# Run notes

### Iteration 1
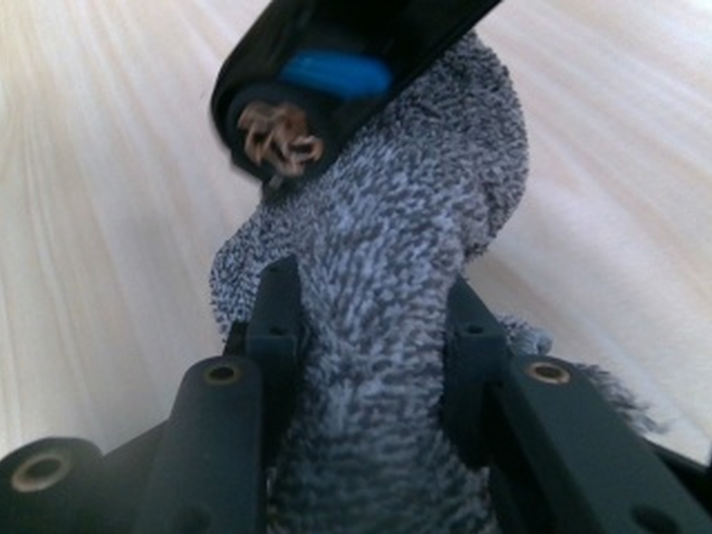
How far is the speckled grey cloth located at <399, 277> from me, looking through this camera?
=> 7.7 centimetres
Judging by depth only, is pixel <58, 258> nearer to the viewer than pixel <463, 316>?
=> No
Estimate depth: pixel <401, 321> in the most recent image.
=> 7.5 centimetres
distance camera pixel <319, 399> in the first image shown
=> 7.4 centimetres

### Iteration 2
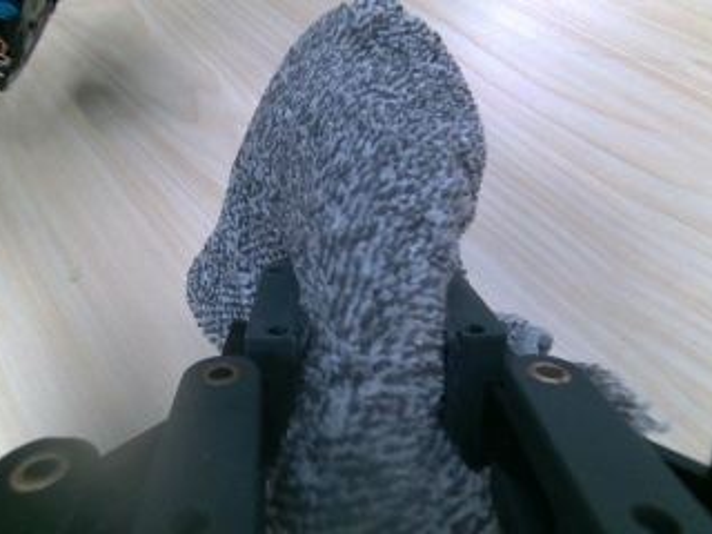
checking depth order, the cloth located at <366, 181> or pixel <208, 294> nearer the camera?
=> The cloth located at <366, 181>
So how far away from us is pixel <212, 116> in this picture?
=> 23.7 centimetres
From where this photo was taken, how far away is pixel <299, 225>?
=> 8.4 centimetres
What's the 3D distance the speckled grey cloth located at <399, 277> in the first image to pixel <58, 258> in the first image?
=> 17.0 centimetres
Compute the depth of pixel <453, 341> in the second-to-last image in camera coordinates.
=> 7.6 centimetres
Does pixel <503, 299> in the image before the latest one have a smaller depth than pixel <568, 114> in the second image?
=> Yes
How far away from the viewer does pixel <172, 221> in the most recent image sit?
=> 20.9 centimetres
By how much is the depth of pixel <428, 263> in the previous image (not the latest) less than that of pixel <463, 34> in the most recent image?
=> 17.3 centimetres
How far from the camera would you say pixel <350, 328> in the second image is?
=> 7.4 centimetres
